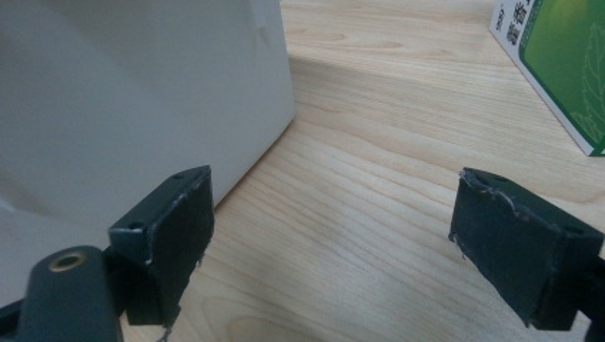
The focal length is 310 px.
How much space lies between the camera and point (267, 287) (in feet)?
0.40

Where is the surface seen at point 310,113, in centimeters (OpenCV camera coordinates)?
(0.6, -3.7, 19.6)

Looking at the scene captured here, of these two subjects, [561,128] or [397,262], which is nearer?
[397,262]

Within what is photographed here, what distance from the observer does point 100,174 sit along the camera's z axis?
9.5 cm

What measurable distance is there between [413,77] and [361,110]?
0.159 feet

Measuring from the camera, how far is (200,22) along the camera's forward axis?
11.0 centimetres

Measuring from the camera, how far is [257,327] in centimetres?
11.3

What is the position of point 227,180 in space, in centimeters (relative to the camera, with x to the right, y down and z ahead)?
(-3.6, 0.4, 15.0)

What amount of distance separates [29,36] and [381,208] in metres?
0.13

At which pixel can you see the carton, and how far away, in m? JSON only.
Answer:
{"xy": [564, 64], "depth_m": 0.157}

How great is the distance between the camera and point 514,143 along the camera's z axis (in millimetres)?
157

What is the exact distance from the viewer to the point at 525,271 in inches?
2.58

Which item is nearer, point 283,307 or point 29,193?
point 29,193

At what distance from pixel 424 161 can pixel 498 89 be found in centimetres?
8.0

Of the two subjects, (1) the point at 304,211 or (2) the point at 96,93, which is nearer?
(2) the point at 96,93

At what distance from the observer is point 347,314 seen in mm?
112

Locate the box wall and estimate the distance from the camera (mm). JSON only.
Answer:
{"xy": [130, 93], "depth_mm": 97}

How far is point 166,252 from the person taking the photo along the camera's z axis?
0.221ft

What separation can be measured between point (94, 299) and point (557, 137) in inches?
7.82
